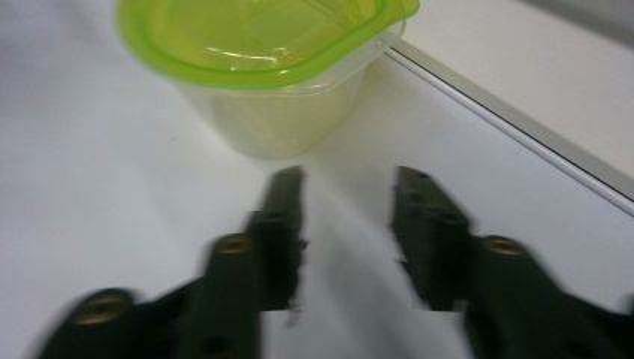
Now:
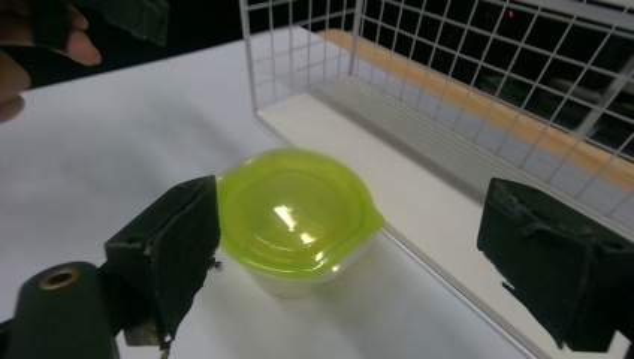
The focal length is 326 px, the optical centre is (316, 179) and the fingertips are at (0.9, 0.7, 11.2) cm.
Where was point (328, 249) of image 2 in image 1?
[312, 52]
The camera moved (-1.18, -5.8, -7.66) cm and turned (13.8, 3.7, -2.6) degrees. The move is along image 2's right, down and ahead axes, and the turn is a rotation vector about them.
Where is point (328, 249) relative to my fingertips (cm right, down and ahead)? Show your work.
Same point in image 1: (312, 52)
Lens distortion: small
Without the rotation = (312, 52) rotated by (-13.8, -3.7, 2.6) degrees = (295, 135)
Parallax in y = 135 - 249 = -114 px
Pixels from centre = 135 - 179 = -44 px
Depth = (focal length * move down - pixels from centre * move ahead) / parallax = (326 * (-5.8) - (-44) * (-7.66)) / (-114) = (-1890.8 - 337.04) / (-114) = -2227.84 / (-114) = 19.5 cm
Right of the camera = (x - centre x) * depth / focal length = (328 - 316) * 19.5 / 326 = 0.7 cm
Down from the camera = (y - centre y) * depth / focal length = (249 - 179) * 19.5 / 326 = 4.2 cm
Offset = (right, down, depth) - fingertips = (0.7, 4.2, 19.5) - (0.9, 0.7, 11.2) = (-0.2, 3.5, 8.3) cm
Would closing now pinch that exact spot? no
